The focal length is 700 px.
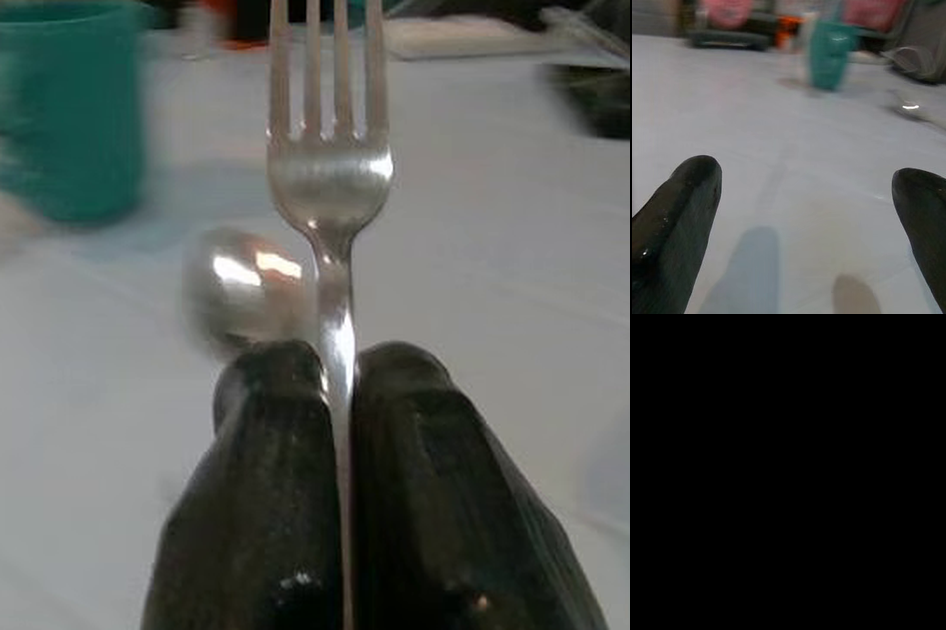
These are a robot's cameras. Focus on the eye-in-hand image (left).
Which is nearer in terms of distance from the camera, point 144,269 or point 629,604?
point 629,604

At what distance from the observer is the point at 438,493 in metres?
0.06

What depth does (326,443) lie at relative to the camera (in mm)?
71

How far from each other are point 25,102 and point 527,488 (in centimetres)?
27.3

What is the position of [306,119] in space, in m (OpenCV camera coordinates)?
(-0.002, -0.035, 0.128)

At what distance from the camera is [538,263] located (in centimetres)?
33.1

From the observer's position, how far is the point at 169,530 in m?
0.06

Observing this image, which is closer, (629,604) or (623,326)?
(629,604)

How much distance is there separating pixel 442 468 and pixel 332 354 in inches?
1.34

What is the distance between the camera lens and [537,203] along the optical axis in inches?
15.54

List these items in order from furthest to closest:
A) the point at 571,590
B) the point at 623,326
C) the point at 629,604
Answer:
the point at 623,326 > the point at 629,604 > the point at 571,590

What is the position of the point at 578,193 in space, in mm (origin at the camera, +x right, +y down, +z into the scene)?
(149, -69, 410)

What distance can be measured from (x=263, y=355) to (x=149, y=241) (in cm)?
25.8

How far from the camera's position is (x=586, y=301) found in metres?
0.30

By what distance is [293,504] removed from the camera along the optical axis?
0.201 ft

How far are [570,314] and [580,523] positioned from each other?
11.6 cm

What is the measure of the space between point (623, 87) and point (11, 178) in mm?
452

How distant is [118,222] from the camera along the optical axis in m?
0.35

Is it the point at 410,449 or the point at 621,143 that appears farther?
the point at 621,143

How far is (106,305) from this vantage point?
0.28 metres

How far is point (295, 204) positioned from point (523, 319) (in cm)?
19.2

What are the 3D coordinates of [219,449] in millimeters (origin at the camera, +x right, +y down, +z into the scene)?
(-10, 14, 70)

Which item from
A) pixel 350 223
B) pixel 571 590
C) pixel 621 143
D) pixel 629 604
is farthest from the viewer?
pixel 621 143
